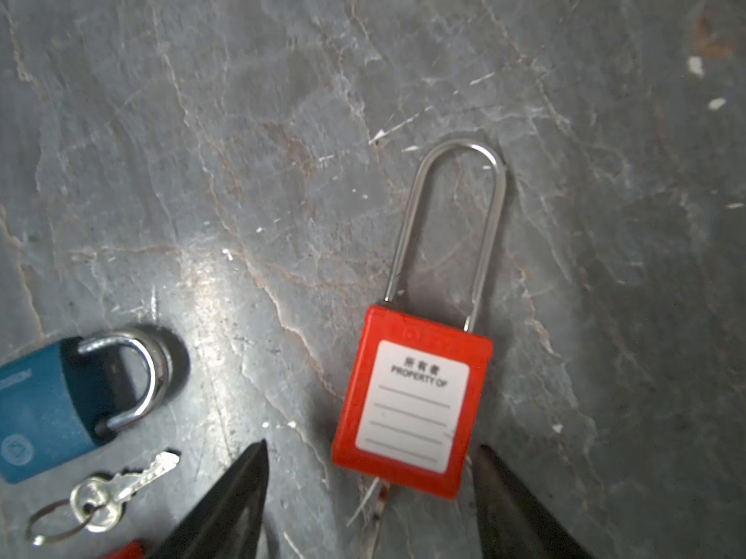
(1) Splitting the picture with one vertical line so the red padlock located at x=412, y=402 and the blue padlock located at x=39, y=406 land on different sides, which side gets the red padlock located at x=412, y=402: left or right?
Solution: Right.
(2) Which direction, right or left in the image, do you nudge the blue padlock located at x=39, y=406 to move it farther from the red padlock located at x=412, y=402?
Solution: Left.
